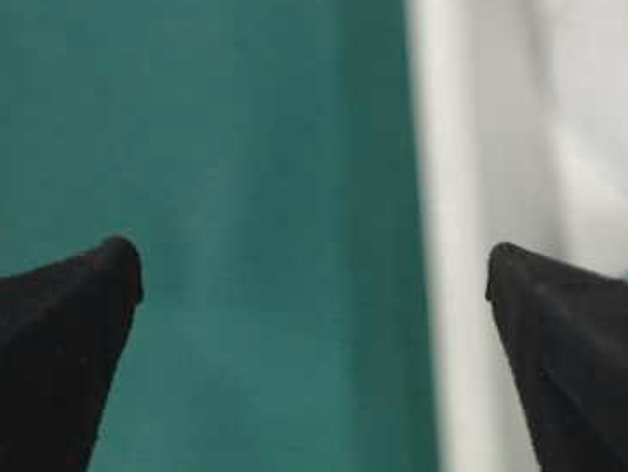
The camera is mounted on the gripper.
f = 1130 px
farther object (the surface at (425, 223) | the surface at (500, 373)): surface at (425, 223)
the surface at (594, 302) z-depth (cm): 12.1
Euclidean the surface at (260, 199)–the surface at (406, 408) (cm): 5.8
sensor-to-surface at (258, 166) distance (cm): 26.4
